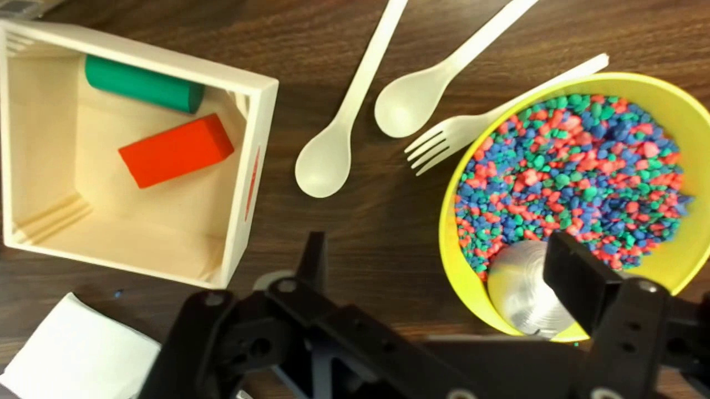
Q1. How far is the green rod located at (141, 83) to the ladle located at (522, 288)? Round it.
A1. approx. 11 inches

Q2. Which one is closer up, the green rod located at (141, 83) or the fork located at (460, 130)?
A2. the green rod

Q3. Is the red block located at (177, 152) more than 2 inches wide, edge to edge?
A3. no

